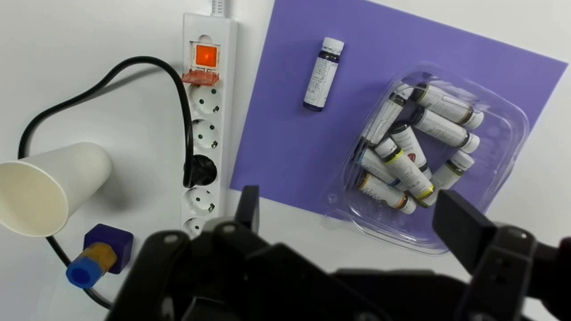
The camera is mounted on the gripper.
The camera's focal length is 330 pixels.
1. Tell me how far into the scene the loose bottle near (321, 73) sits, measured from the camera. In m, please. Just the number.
0.352
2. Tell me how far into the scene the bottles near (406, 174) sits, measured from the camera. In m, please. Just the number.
0.373
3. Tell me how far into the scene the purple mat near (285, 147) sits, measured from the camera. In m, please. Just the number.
0.409
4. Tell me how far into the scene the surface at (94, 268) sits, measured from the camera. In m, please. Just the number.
0.405
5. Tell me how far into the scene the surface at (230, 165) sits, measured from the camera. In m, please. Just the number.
0.422
